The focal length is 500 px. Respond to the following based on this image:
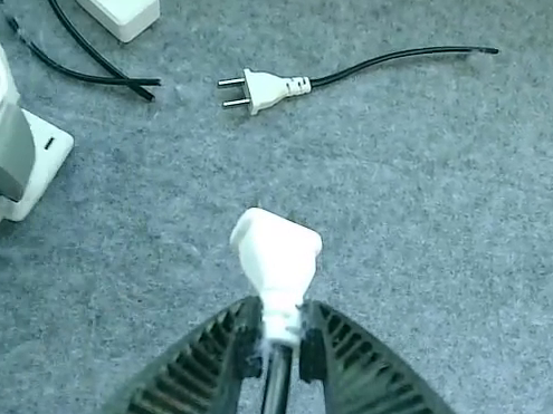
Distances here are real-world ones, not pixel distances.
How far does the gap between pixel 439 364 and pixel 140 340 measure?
16.0cm

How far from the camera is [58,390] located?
24.5 centimetres

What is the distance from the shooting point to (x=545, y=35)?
32.6 centimetres

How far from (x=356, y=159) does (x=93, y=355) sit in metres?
0.173

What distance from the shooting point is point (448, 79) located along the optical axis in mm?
309

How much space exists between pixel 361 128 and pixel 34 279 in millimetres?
190

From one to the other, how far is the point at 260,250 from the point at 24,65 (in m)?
0.205

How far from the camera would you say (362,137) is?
11.53 inches

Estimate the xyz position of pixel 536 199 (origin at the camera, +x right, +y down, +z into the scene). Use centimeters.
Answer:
(16.0, -0.5, 30.1)

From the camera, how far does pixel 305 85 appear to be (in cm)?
28.7

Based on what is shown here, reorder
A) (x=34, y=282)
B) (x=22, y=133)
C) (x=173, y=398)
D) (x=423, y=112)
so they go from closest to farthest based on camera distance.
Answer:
(x=173, y=398), (x=22, y=133), (x=34, y=282), (x=423, y=112)

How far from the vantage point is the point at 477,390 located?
10.73 inches

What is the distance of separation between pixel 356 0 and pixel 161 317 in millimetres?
219

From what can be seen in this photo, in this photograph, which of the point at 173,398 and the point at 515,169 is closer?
the point at 173,398

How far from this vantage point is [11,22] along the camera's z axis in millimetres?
274

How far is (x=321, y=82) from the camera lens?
29.2 cm

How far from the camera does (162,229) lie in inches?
10.47

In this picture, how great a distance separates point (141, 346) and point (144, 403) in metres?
0.172

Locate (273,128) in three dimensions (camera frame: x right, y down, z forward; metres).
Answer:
(-0.002, -0.044, 0.286)

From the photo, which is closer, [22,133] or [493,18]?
[22,133]

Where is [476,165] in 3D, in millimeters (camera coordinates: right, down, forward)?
(121, -25, 300)

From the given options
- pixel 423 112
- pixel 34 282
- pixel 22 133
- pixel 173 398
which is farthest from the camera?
pixel 423 112
